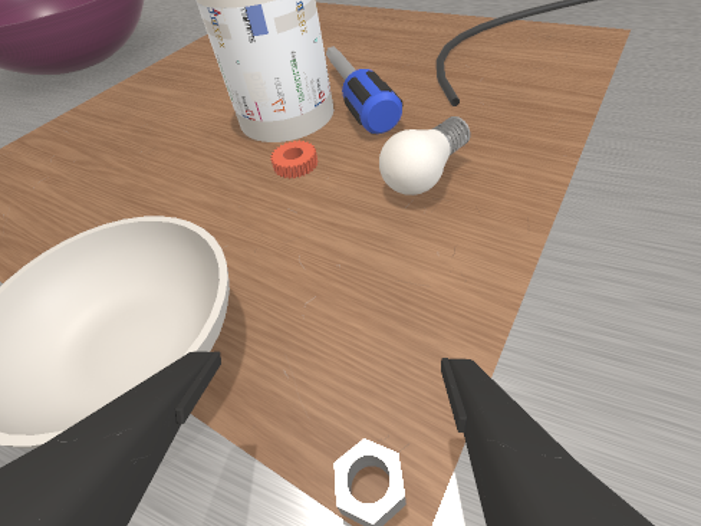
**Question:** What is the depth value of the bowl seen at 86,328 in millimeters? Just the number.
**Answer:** 185

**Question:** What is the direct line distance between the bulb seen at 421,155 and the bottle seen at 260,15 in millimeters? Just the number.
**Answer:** 110

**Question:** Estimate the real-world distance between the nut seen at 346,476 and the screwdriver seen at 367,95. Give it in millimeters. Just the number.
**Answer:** 192

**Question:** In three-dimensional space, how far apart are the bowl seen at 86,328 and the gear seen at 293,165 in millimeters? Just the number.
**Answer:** 124

